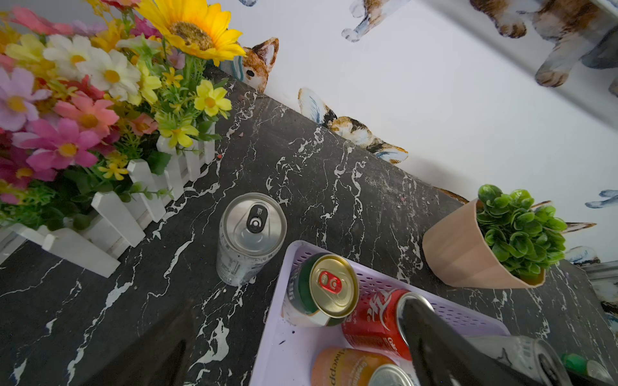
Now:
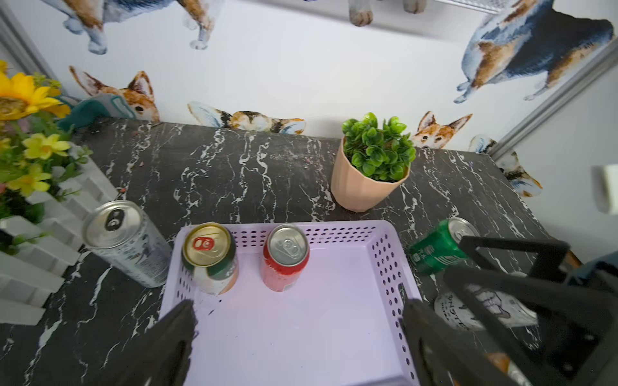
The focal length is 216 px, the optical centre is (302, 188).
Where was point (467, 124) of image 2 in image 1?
[580, 231]
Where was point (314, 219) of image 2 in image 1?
[399, 272]
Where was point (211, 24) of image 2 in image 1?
[379, 19]
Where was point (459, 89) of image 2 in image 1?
[602, 194]
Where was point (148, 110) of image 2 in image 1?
[258, 79]
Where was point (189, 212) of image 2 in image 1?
hidden
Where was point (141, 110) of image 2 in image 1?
[251, 75]
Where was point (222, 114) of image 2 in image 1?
[328, 112]
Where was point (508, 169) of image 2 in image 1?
[602, 297]
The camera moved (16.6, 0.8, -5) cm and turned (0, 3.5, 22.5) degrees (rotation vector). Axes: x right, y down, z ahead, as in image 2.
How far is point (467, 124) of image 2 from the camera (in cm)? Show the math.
Same point in image 1: (580, 231)
Lens distortion: small
Without the rotation = (580, 231) rotated by (0, -3.5, -22.5) degrees = (543, 129)
Parallax in x = 543 - 467 = 76 px
Pixels from centre = 543 - 302 = 241 px
Depth = (focal length * move right - pixels from centre * move ahead) / parallax = (216 * 16.6 - 241 * (-5)) / 76 = (3585.6 - (-1205)) / 76 = 4790.6 / 76 = 63.0 cm
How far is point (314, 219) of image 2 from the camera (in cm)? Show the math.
Same point in image 1: (399, 272)
Lens distortion: small
Without the rotation = (399, 272) rotated by (0, -3.5, -22.5) degrees = (408, 230)
Parallax in x = 408 - 314 = 94 px
Pixels from centre = 408 - 302 = 106 px
Depth = (focal length * move right - pixels from centre * move ahead) / parallax = (216 * 16.6 - 106 * (-5)) / 94 = (3585.6 - (-530)) / 94 = 4115.6 / 94 = 43.8 cm
